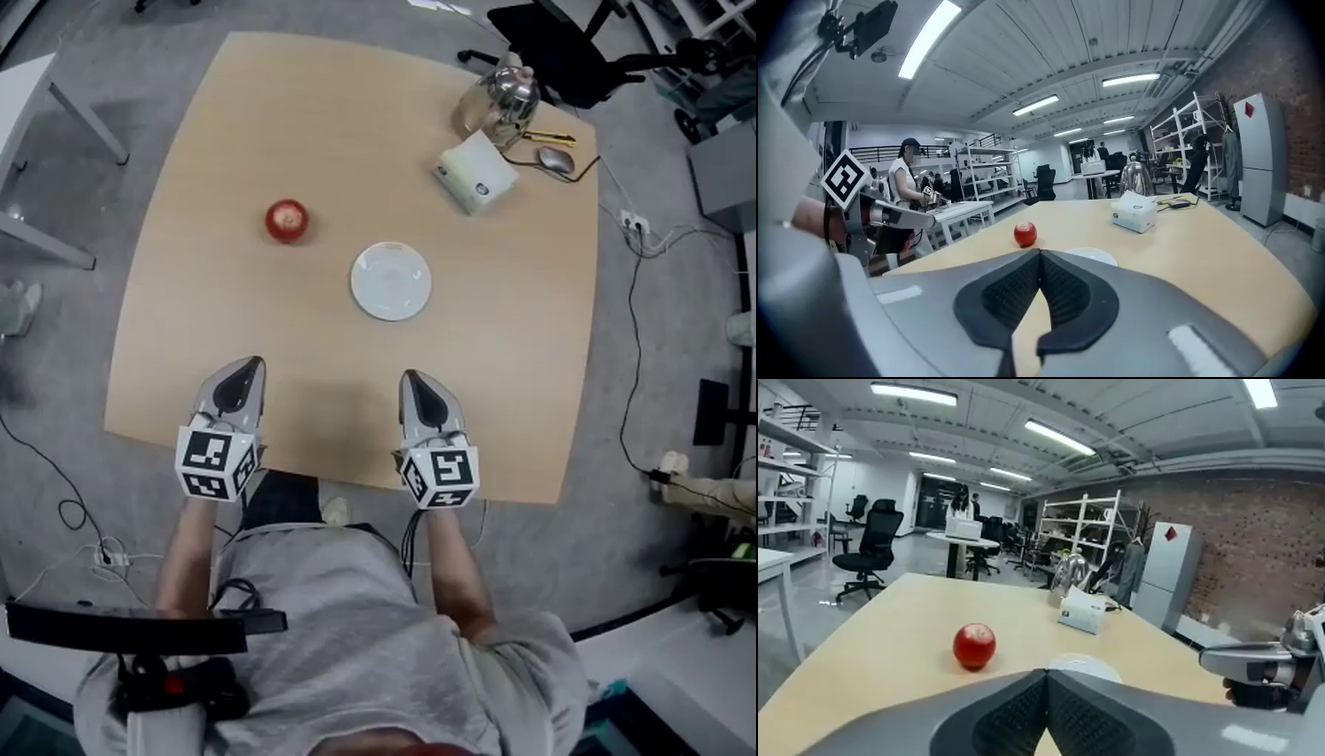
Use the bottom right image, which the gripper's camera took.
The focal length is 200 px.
> Is the apple located at 975,646's width under 110 mm?
Yes
> Please tell me whether the apple located at 975,646 or the plate located at 1089,668 is farther from the camera. Reply in plain English.
It's the plate.
> How distant is the plate located at 1089,668 from the apple located at 975,646? Roughly is fine. Reply in plain English.
Somewhere around 243 mm.
